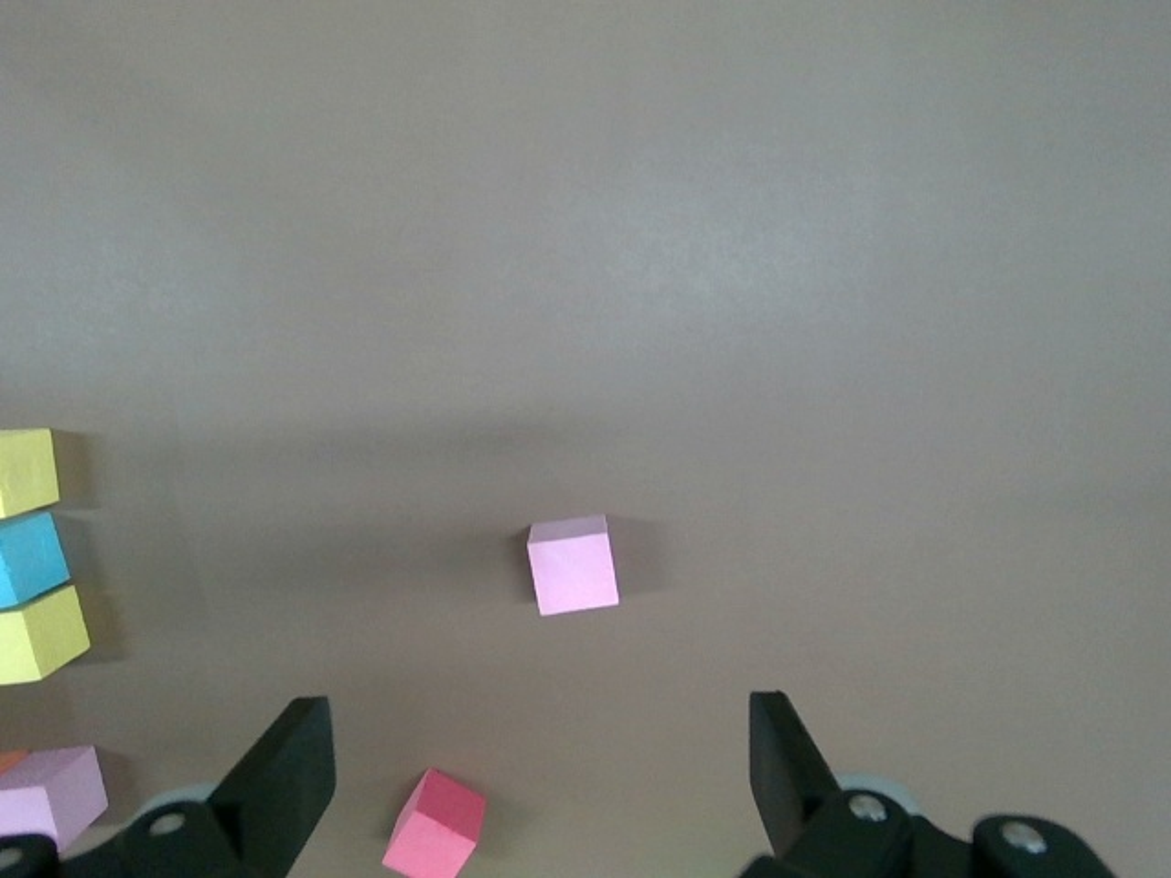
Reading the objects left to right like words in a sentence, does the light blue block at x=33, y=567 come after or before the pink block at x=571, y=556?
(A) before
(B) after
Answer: A
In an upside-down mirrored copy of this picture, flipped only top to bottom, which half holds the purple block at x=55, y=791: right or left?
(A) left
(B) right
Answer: A
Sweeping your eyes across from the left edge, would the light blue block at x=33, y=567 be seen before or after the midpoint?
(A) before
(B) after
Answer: A
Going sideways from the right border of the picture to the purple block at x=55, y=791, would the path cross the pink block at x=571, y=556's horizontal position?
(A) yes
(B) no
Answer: A
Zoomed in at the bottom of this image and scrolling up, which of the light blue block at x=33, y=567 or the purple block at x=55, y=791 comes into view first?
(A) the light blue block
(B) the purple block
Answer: B
